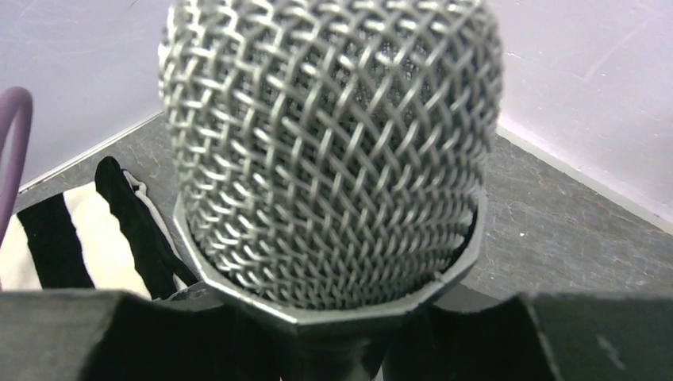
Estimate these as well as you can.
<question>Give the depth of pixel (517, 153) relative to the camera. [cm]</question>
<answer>~49.3 cm.</answer>
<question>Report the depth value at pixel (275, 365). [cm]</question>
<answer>~9.5 cm.</answer>
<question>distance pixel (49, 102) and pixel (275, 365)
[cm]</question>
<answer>~66.4 cm.</answer>
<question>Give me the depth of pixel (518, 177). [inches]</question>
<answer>~18.5 in.</answer>
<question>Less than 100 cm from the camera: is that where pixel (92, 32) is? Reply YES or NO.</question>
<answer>YES.</answer>
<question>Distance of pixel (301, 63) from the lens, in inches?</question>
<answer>~1.8 in.</answer>
